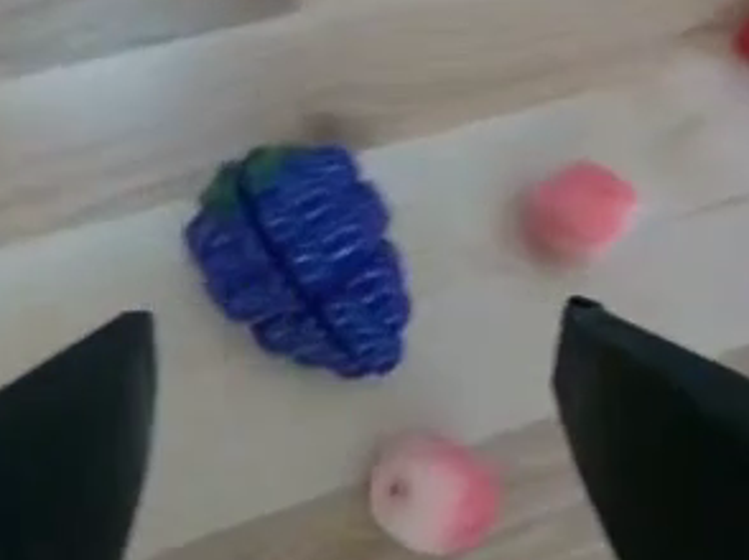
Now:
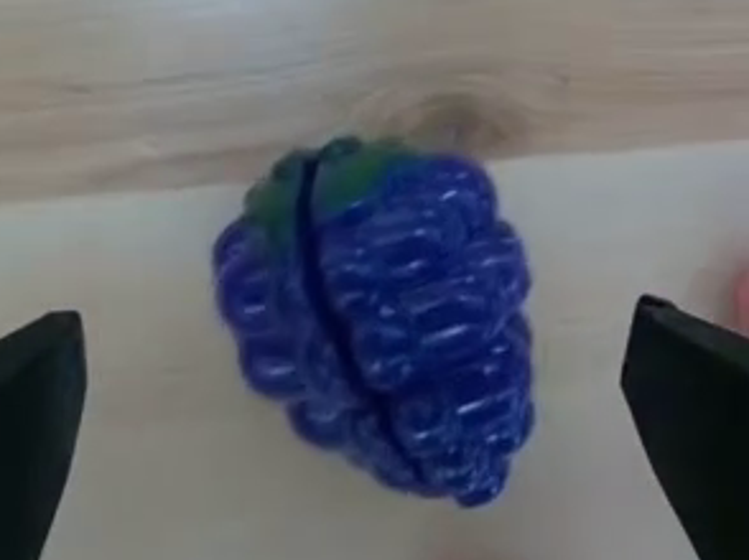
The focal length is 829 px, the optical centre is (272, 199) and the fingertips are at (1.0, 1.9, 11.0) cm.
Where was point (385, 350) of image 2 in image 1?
[311, 267]
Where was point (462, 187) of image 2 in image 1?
[339, 163]
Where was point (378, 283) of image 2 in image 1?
[299, 226]
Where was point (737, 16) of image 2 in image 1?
[492, 33]
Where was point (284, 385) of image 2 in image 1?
[250, 307]
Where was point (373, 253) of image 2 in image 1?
[292, 209]
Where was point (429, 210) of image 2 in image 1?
[320, 177]
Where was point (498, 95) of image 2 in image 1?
[349, 109]
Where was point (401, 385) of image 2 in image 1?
[325, 289]
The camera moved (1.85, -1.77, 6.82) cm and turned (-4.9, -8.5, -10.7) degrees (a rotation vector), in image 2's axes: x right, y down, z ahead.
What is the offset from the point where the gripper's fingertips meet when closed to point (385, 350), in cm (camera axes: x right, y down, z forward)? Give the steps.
Same point in image 1: (311, 267)
Lens distortion: small
Corrected for the turn = (311, 267) rotated by (4.9, 8.5, 10.7) degrees = (428, 215)
Disparity in y = 215 - 350 = -135 px
Pixels from centre = 215 - 199 = 16 px
Depth = (focal length * move down - pixels from centre * move ahead) / disparity = (829 * (-1.77) - 16 * 6.82) / (-135) = (-1467.33 - 109.12) / (-135) = -1576.45 / (-135) = 11.7 cm
Right of the camera = (x - centre x) * depth / focal length = (385 - 272) * 11.7 / 829 = 1.6 cm
Down from the camera = (y - centre y) * depth / focal length = (350 - 199) * 11.7 / 829 = 2.1 cm
Offset = (right, down, depth) - fingertips = (1.6, 2.1, 11.7) - (1.0, 1.9, 11.0) = (0.6, 0.2, 0.7) cm
Would the fingertips close on that exact spot? maybe
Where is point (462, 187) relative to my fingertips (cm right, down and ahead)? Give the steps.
Same point in image 1: (339, 163)
Lens distortion: small
Corrected for the turn = (339, 163) rotated by (4.9, 8.5, 10.7) degrees = (478, 115)
Disparity in y = 115 - 187 = -72 px
Pixels from centre = 115 - 199 = -84 px
Depth = (focal length * move down - pixels from centre * move ahead) / disparity = (829 * (-1.77) - (-84) * 6.82) / (-72) = (-1467.33 - (-572.88)) / (-72) = -894.45 / (-72) = 12.4 cm
Right of the camera = (x - centre x) * depth / focal length = (462 - 272) * 12.4 / 829 = 2.8 cm
Down from the camera = (y - centre y) * depth / focal length = (187 - 199) * 12.4 / 829 = -0.2 cm
Offset = (right, down, depth) - fingertips = (2.8, -0.2, 12.4) - (1.0, 1.9, 11.0) = (1.8, -2.1, 1.4) cm
Would the fingertips close on that exact spot? no
